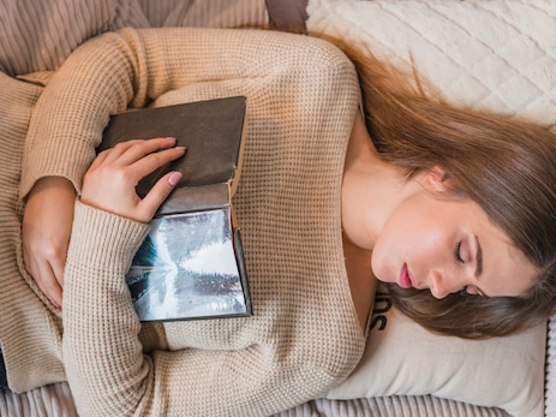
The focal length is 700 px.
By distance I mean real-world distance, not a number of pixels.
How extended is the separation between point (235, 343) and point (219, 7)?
691mm

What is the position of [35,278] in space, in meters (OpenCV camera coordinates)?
(-0.39, 0.11, 1.11)

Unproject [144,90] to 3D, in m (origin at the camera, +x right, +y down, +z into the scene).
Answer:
(-0.23, -0.20, 1.22)

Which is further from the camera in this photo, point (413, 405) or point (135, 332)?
point (413, 405)

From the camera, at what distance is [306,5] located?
53.8 inches

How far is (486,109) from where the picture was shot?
1.22 metres

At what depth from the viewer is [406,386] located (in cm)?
125

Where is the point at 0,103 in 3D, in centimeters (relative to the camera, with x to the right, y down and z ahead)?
(-46, -17, 115)

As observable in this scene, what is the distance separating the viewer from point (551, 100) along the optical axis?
3.93ft

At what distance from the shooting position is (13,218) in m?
1.11

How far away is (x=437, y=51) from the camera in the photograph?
124cm

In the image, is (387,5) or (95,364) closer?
(95,364)

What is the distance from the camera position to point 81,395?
1.10 m

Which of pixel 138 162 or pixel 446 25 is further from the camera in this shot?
pixel 446 25

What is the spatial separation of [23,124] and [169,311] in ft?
1.35

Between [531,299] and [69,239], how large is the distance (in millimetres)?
758

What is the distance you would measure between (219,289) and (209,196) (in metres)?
0.14

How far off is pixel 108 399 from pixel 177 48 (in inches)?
23.5

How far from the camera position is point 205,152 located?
1019 mm

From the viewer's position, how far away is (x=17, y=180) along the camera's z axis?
114 cm

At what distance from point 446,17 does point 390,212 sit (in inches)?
14.8
